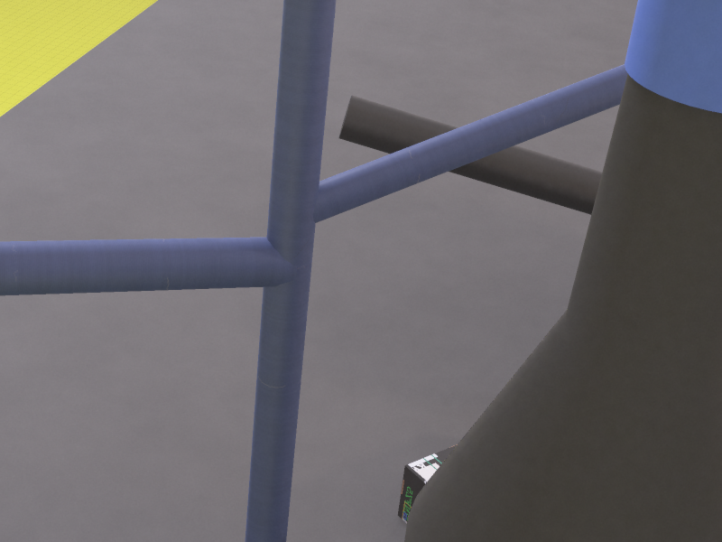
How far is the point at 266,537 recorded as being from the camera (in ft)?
1.118

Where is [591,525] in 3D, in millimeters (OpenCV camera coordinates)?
(38, 42, 210)

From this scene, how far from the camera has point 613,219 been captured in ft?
0.663

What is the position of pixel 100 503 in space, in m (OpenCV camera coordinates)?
(-0.108, 0.096, 0.523)

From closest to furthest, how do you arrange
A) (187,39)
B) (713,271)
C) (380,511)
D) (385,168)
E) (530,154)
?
(713,271) < (385,168) < (380,511) < (530,154) < (187,39)

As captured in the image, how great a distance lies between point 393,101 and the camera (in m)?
0.947

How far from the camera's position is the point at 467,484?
229mm

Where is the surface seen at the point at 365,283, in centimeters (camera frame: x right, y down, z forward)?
(0.3, 0.7, 70.5)

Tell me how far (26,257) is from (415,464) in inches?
10.85

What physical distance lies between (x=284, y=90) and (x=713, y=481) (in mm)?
127

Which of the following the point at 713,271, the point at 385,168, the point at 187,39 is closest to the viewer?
the point at 713,271

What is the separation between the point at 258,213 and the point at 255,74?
0.767ft

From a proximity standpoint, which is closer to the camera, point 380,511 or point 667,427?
point 667,427

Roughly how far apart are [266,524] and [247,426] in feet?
0.792

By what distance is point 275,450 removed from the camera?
32.7cm

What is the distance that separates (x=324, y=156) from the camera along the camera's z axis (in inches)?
33.38

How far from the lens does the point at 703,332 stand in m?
0.202

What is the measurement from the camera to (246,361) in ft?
2.050

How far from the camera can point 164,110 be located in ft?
2.917

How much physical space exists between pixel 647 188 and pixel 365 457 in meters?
0.387

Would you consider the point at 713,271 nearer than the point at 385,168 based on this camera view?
Yes

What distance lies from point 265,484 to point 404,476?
198 millimetres

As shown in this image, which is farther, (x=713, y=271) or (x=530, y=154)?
(x=530, y=154)
